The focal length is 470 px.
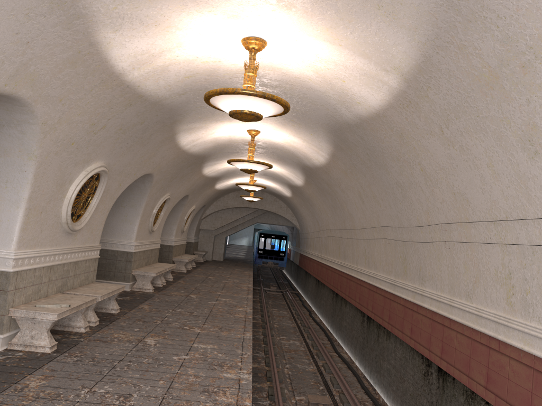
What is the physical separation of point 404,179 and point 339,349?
270 inches

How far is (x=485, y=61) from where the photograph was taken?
3.69 m

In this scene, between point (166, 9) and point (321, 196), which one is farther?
point (321, 196)

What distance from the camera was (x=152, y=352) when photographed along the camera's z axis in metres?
6.43

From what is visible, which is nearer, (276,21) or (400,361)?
(276,21)

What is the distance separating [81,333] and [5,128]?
3.31 metres

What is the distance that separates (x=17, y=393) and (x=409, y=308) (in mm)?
5580

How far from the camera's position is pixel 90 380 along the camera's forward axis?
5084mm

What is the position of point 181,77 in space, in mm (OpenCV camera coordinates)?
(-1229, -1733, 6469)

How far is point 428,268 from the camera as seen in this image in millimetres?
6855

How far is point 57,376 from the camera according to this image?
16.7ft

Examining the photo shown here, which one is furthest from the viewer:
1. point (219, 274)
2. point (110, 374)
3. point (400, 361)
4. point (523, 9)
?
point (219, 274)

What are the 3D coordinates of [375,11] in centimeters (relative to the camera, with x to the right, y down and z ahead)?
(91, -168, 410)

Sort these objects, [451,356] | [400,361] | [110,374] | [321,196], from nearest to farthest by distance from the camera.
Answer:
[110,374] → [451,356] → [400,361] → [321,196]

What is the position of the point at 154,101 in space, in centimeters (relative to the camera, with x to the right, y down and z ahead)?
(-173, -151, 700)

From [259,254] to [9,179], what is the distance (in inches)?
1030

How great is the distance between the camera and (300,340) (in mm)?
13539

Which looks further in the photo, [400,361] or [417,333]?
[400,361]

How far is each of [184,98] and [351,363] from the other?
734 centimetres

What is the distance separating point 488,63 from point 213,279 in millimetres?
13908

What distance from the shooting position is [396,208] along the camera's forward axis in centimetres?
787

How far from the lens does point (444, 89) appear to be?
4.46 m

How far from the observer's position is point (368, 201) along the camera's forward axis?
9425 mm
